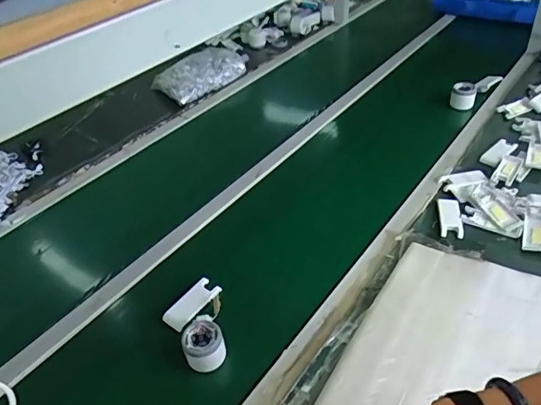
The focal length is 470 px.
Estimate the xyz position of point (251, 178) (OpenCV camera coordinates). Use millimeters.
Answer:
(-43, -56, 1060)

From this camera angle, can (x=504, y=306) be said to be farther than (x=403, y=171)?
No

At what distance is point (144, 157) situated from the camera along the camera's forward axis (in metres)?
1.160

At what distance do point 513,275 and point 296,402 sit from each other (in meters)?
0.412

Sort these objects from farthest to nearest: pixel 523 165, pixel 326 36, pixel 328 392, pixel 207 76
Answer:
pixel 326 36 > pixel 207 76 > pixel 523 165 > pixel 328 392

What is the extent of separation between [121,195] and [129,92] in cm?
38.9

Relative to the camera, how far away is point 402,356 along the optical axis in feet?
2.229

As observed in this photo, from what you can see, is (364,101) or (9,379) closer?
(9,379)

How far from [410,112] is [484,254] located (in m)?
0.642

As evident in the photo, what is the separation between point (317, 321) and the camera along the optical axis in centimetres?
73.3

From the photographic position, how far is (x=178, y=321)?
2.474 feet

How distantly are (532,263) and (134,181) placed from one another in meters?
0.883

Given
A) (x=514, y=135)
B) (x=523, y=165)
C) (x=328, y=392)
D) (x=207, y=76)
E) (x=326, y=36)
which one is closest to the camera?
(x=328, y=392)

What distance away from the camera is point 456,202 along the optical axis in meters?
0.928

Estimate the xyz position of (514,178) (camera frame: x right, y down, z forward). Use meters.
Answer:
(0.506, -0.049, 0.968)

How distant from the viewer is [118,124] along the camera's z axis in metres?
1.386

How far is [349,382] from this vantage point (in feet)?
2.143

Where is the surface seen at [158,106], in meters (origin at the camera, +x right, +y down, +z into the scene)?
(-0.340, -0.293, 1.422)

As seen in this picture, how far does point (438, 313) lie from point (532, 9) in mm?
1742

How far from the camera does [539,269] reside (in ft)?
2.535

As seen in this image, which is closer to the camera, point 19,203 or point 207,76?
point 19,203

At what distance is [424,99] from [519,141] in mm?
303

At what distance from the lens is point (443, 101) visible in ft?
4.169
